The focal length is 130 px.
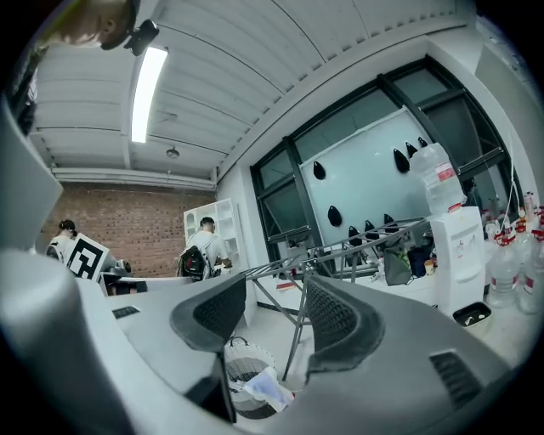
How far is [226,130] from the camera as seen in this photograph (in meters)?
1.863

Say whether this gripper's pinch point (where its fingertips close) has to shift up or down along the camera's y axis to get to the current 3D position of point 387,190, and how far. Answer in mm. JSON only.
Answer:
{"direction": "up", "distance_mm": 279}

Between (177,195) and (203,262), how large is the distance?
6.456 ft

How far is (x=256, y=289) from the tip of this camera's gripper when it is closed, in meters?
2.211

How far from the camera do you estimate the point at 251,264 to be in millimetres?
2045

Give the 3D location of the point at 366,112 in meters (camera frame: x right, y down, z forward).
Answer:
(1.211, -1.289, 1.210)

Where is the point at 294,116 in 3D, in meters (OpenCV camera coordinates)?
(0.304, -1.347, 1.582)

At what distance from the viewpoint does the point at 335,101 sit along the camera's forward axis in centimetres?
136.2

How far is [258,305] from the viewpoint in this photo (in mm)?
1874

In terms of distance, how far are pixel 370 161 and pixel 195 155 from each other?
9.231 ft

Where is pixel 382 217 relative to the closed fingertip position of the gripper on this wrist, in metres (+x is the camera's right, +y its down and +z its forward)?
(1.167, -0.002, 1.026)

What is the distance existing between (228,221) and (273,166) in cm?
127.1

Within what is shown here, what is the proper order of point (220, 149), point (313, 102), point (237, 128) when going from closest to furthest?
point (313, 102)
point (237, 128)
point (220, 149)

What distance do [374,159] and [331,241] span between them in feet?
3.605

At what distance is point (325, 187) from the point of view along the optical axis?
5.202 feet

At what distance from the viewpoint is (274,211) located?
7.605 ft

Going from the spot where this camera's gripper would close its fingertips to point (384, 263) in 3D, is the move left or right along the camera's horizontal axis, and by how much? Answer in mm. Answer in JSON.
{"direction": "right", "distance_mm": 1002}

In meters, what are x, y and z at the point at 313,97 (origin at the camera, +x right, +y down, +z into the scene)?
(0.516, -1.475, 1.303)

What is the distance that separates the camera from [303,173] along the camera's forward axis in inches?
71.18

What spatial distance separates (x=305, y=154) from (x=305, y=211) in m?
0.909

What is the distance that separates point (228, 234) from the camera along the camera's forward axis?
205.6 centimetres

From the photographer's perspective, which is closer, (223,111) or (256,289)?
(223,111)

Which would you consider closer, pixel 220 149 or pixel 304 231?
pixel 304 231

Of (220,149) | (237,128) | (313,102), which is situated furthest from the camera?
(220,149)

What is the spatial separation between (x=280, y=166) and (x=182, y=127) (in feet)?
5.688

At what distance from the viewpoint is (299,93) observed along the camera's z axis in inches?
52.99

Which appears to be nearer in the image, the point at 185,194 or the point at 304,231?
the point at 304,231
